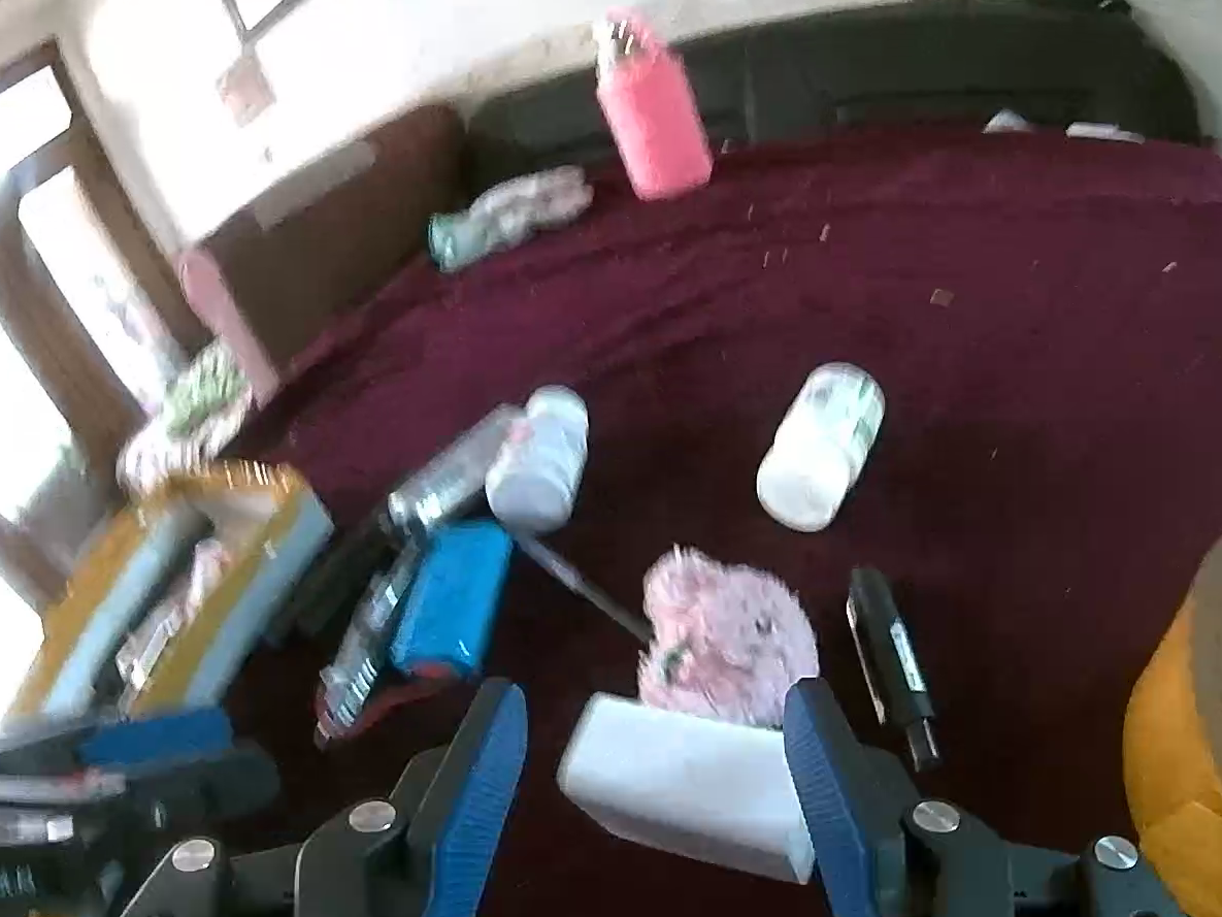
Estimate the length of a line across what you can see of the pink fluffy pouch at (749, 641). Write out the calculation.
Actual size ≈ 4.7 cm
Endpoints: (652, 624), (818, 654)
Apparent size = √((818 - 652)² + (654 - 624)²) = 169 px
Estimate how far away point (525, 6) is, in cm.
129.7
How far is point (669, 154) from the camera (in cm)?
50.0
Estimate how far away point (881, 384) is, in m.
0.259
